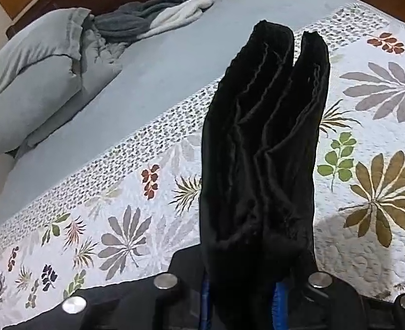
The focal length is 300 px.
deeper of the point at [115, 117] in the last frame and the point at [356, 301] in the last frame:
the point at [115, 117] in the last frame
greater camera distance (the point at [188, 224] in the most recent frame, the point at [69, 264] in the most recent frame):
the point at [69, 264] in the most recent frame
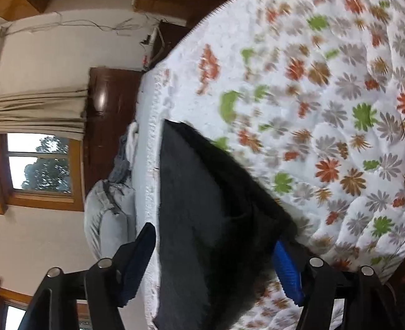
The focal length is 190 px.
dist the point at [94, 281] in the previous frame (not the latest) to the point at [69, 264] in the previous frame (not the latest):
13.5 cm
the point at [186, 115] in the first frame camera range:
76.2 cm
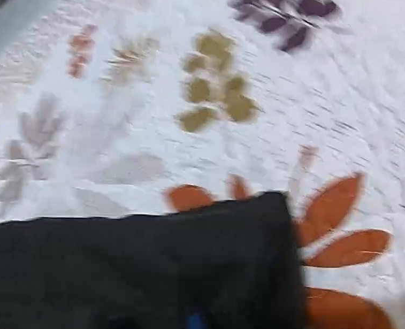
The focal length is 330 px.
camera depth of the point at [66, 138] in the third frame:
32.4 cm
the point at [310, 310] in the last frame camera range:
13.4 cm
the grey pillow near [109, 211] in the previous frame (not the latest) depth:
130.3 cm
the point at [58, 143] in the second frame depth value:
182.0 cm
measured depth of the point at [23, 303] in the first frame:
65.4 cm
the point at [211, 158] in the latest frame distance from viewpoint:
20.8 cm
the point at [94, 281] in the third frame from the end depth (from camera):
57.9 cm
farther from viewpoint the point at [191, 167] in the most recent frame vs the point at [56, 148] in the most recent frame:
the point at [56, 148] in the most recent frame
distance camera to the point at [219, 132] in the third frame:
21.3 cm
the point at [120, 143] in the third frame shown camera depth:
26.2 cm
